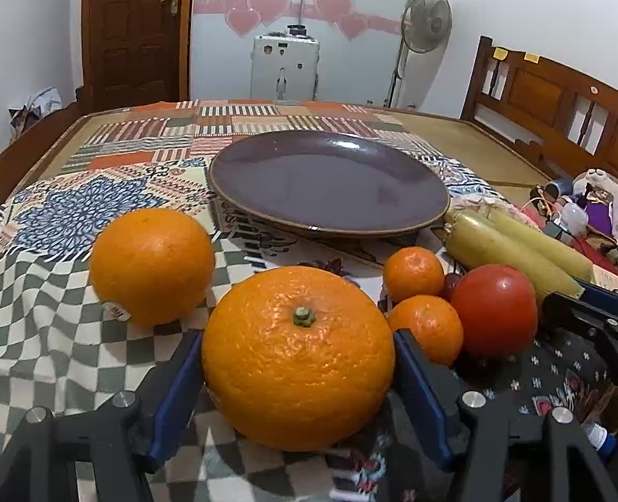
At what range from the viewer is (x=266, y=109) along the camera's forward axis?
1.140 m

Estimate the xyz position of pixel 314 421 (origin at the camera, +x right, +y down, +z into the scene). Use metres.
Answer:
(0.002, 0.047, 0.082)

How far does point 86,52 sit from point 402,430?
2987mm

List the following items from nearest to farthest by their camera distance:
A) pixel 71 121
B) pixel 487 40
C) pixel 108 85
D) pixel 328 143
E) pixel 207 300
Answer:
pixel 207 300 → pixel 328 143 → pixel 71 121 → pixel 487 40 → pixel 108 85

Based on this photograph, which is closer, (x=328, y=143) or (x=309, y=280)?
(x=309, y=280)

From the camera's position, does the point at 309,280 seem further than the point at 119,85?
No

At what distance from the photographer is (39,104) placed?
1153 millimetres

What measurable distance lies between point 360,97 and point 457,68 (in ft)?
2.519

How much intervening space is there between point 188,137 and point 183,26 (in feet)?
4.224

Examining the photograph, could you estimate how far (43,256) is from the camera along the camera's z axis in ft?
0.565

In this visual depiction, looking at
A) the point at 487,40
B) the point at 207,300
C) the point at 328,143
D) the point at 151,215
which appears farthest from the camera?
the point at 487,40

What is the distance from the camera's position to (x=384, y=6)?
1745 millimetres

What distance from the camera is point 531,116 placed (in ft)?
3.795

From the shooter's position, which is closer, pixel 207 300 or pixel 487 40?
pixel 207 300

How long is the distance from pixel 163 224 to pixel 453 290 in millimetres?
142

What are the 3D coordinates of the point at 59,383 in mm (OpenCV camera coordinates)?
(-108, 59, 103)

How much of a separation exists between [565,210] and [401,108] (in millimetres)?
1826

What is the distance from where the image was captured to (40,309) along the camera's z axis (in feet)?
0.416

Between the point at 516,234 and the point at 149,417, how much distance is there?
0.246 metres

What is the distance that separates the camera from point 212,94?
1901 millimetres

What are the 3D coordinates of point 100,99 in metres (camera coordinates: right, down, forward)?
(-1.724, -1.264, 2.094)

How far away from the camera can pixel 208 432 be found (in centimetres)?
11.0

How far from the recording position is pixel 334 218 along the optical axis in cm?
22.7
